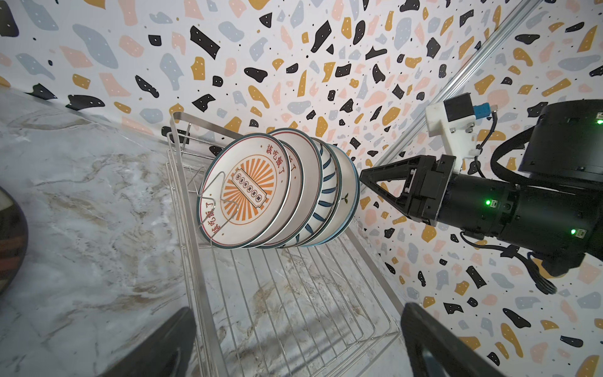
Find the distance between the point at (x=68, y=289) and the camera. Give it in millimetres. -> 210
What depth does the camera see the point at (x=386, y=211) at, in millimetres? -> 802
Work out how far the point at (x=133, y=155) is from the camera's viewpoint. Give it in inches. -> 14.6
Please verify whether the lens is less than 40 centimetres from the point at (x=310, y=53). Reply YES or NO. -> NO.
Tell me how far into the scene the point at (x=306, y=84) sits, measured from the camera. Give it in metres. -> 0.526
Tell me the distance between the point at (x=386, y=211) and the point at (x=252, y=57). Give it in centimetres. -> 64.9
